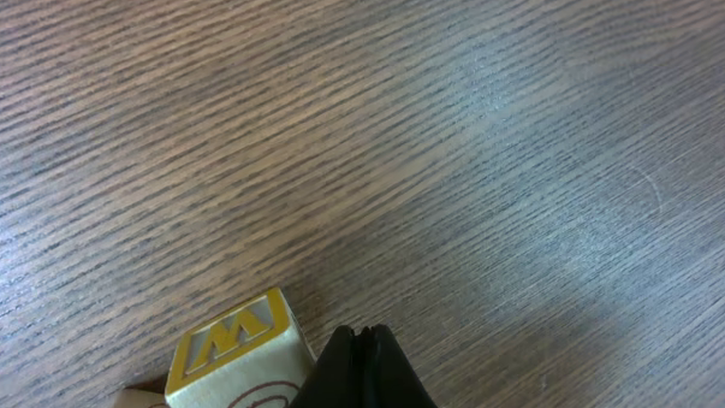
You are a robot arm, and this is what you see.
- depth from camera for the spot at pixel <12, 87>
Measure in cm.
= 9.0
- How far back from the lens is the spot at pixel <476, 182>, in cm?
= 13.0
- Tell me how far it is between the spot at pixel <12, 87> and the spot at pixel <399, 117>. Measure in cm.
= 9.6
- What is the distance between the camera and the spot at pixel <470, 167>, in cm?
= 12.8
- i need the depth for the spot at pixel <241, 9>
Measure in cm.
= 10.2
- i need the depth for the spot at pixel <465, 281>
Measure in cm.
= 13.3
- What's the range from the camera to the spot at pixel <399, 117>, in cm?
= 11.8
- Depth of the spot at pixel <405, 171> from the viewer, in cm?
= 12.1
